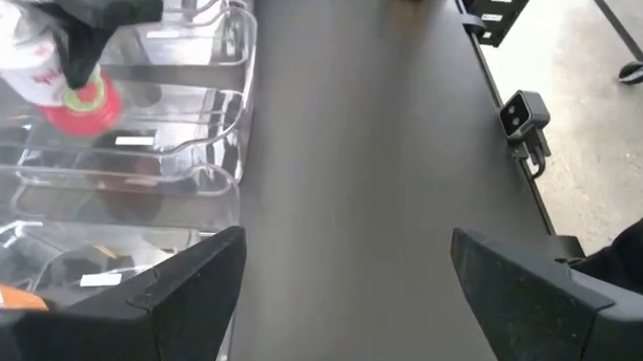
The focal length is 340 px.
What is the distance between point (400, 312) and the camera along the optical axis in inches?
12.13

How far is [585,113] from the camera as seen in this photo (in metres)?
1.696

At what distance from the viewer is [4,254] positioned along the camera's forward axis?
1.001 ft

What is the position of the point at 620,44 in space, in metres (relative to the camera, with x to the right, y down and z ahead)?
(1.781, -0.810, 2.020)

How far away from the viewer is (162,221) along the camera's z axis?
33.4 centimetres

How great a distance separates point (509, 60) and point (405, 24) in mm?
1665

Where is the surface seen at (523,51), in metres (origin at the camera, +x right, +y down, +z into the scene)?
(1.141, -0.726, 1.913)

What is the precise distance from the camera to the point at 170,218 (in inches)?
13.21

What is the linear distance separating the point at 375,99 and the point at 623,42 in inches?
97.27

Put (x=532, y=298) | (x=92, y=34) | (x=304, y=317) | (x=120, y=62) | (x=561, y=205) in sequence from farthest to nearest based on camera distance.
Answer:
(x=561, y=205) → (x=120, y=62) → (x=304, y=317) → (x=92, y=34) → (x=532, y=298)

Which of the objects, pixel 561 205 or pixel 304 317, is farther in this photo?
pixel 561 205

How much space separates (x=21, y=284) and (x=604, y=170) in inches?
77.62

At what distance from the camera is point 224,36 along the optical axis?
478 mm

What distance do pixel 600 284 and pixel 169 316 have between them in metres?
0.086

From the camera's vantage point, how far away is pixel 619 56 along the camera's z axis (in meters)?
1.963

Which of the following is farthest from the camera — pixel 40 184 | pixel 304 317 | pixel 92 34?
pixel 40 184

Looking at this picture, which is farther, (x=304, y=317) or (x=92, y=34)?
(x=304, y=317)

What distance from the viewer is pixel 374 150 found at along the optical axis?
40.0cm

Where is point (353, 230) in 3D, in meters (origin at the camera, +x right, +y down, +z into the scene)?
(0.033, 0.051, 0.346)

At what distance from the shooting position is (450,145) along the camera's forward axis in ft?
1.357

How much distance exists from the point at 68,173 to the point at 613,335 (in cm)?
43.0

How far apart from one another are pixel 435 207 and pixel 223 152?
24.1cm
